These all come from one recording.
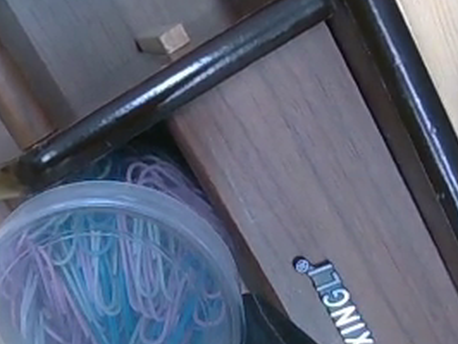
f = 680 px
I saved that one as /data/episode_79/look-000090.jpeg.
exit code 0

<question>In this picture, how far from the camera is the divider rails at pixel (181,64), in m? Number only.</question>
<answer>0.139</answer>
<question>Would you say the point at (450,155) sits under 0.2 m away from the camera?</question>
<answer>yes</answer>
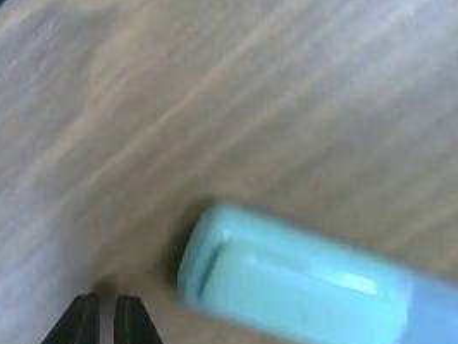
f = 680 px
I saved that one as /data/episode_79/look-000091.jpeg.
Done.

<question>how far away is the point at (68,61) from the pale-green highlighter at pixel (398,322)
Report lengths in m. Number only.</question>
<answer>0.086</answer>
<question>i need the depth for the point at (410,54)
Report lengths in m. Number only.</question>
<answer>0.144</answer>
